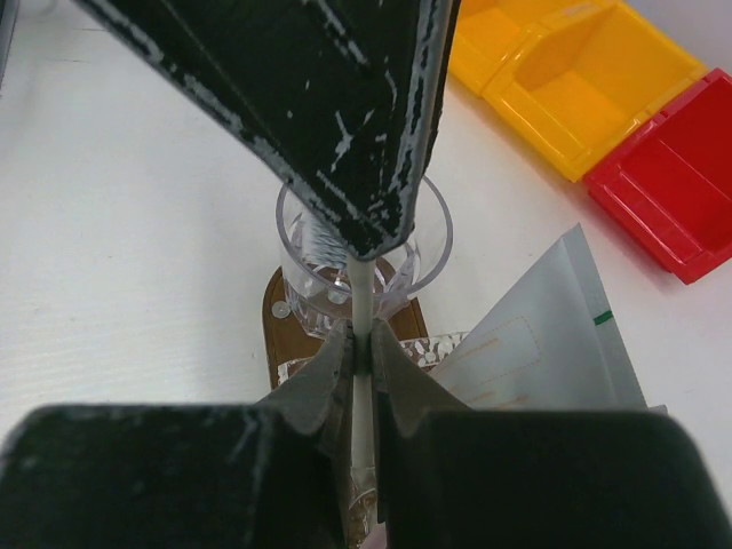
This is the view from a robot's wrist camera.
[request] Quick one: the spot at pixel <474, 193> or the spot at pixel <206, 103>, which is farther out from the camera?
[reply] spot at pixel <474, 193>
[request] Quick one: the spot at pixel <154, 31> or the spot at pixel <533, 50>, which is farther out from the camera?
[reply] spot at pixel <533, 50>
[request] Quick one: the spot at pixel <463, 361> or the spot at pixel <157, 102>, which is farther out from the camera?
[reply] spot at pixel <157, 102>
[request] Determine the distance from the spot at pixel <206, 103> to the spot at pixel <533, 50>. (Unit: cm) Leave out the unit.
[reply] 39.9
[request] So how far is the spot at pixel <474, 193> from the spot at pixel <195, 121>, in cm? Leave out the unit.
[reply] 23.8
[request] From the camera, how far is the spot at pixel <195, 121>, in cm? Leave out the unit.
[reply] 35.6
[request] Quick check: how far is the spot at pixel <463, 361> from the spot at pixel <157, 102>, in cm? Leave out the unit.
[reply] 33.5
